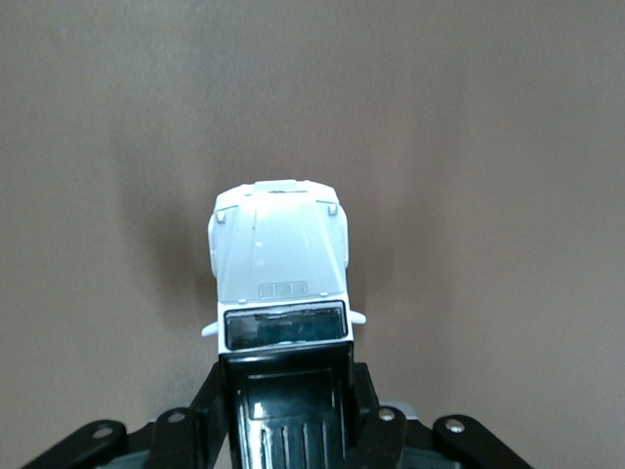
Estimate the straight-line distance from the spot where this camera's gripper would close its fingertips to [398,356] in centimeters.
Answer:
5.2

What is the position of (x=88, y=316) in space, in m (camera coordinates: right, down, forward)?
(-0.094, 0.032, 0.155)

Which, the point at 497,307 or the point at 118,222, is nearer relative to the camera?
the point at 118,222

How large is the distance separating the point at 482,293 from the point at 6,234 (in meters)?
0.20

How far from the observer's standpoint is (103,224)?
0.15 m

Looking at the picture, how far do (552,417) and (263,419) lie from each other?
16.5cm

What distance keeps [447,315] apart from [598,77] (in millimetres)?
128

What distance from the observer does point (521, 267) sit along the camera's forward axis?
0.595ft

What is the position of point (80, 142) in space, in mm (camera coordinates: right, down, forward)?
(-90, -37, 144)

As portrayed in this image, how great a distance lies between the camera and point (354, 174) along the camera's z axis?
16.2cm

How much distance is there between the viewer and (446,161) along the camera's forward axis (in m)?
0.17

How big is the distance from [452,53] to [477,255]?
0.295 feet

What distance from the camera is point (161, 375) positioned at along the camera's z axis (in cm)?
16.3

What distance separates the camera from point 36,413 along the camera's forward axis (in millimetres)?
158

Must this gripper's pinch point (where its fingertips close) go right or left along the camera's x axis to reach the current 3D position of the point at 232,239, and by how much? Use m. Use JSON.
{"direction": "left", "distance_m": 0.018}

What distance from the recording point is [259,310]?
0.13m

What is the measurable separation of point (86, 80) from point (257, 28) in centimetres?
6.8

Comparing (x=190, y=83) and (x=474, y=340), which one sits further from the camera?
(x=474, y=340)

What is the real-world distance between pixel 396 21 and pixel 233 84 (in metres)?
0.07

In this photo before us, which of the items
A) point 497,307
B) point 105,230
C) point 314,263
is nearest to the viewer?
point 314,263

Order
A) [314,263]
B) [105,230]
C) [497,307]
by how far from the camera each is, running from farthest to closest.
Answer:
[497,307] → [105,230] → [314,263]

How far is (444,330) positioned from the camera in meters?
0.18

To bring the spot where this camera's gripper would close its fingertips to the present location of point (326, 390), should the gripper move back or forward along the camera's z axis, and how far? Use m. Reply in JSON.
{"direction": "back", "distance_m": 0.040}

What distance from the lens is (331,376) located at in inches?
4.92

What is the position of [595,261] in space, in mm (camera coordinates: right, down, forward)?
(139, 11, 187)

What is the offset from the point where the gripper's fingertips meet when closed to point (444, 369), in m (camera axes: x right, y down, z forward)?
(0.073, 0.002, 0.020)

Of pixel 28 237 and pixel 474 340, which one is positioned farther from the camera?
pixel 474 340
